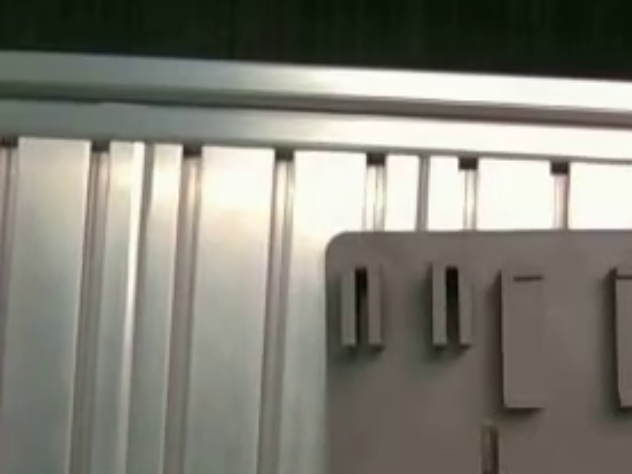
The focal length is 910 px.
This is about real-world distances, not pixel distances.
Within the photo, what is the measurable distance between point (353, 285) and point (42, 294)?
5.37 inches

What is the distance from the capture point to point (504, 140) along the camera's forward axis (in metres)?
0.39

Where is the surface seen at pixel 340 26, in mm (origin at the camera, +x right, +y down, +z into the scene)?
(36, -274, 1250)

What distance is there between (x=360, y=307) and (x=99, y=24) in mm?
1007

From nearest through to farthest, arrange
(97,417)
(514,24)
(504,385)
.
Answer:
(504,385)
(97,417)
(514,24)

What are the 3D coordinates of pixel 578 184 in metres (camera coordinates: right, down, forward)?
(0.112, -0.023, 0.385)

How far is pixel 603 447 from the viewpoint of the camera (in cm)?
35.8

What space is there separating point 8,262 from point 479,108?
0.21 m

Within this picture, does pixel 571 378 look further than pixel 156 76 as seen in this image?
No

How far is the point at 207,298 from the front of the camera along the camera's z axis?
0.39m

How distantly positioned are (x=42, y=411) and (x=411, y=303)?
16.2 centimetres

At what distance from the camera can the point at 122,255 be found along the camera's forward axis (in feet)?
1.32

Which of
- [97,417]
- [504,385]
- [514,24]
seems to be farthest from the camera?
[514,24]

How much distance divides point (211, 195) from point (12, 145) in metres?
0.09

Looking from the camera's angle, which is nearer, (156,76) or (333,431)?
(333,431)

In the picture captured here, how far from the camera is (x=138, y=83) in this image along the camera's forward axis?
0.41 metres

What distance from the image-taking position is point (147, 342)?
394 millimetres

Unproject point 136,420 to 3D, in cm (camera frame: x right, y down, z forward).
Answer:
(-7.5, 7.8, 38.8)

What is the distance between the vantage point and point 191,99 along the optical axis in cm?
41.5

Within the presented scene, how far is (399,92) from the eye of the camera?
40.0 cm

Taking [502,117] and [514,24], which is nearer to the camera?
[502,117]

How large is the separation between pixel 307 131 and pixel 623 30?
939 mm

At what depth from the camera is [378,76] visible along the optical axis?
15.90 inches
